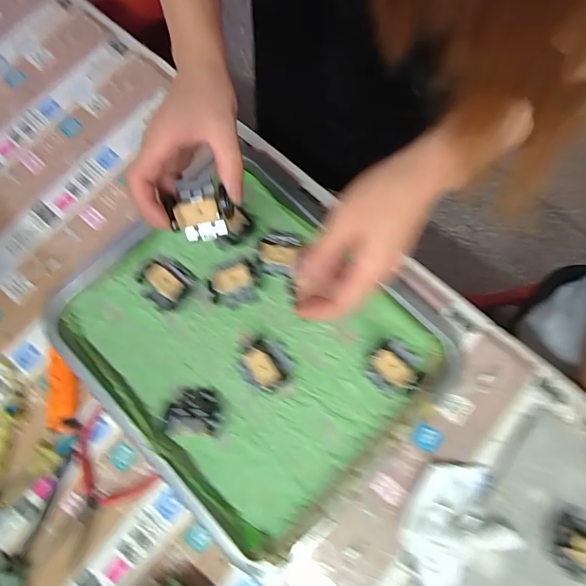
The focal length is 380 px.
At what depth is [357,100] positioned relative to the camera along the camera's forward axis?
1.430ft

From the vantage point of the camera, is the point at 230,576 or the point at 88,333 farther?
the point at 88,333

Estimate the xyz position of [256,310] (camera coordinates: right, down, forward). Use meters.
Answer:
(-0.035, 0.016, 0.364)

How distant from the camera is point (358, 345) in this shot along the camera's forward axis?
35.0 cm

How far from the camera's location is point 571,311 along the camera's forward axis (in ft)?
1.672

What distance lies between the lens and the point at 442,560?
0.300 m

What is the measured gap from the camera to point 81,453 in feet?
1.101

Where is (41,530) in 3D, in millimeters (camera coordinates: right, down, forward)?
(-214, 202, 325)

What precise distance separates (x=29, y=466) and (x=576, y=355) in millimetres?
601

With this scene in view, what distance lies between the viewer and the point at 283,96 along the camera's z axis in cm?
43.1

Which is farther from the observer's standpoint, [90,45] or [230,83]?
[90,45]

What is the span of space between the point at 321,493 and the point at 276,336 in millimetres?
136

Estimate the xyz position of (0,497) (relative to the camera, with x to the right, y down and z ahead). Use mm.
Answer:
(-249, 174, 325)

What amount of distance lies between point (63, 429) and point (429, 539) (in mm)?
322

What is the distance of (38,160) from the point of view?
0.413m

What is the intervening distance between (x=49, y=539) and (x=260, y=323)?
255mm

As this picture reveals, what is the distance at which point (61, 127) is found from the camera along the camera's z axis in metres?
0.418

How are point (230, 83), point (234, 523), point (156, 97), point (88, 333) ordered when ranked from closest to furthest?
point (230, 83)
point (234, 523)
point (88, 333)
point (156, 97)

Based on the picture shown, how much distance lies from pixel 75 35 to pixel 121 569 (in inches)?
21.98

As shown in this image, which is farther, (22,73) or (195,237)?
(22,73)

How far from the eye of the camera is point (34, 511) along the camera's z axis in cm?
32.9

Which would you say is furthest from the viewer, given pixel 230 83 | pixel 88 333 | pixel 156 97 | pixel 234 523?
pixel 156 97

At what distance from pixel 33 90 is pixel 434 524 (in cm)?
58.9
